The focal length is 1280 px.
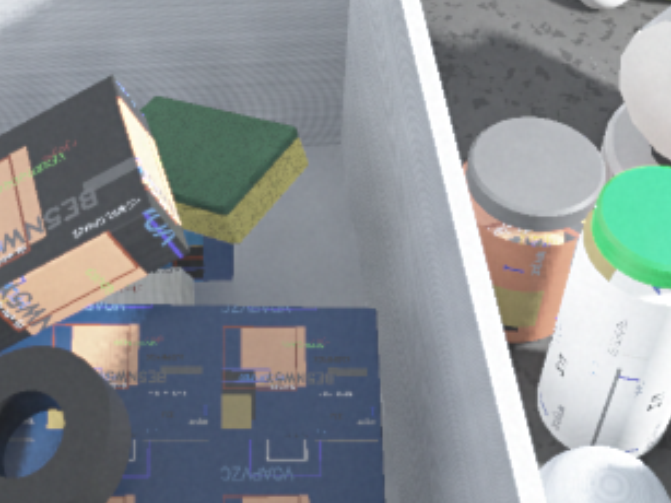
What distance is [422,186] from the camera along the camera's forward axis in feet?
1.647

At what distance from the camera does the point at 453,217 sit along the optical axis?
1.465 ft

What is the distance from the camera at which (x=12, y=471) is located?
473 millimetres

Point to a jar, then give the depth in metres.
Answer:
(637, 309), 0.546 metres

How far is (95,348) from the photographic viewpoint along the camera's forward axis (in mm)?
492

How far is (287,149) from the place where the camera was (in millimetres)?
595

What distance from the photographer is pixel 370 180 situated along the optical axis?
2.132 ft
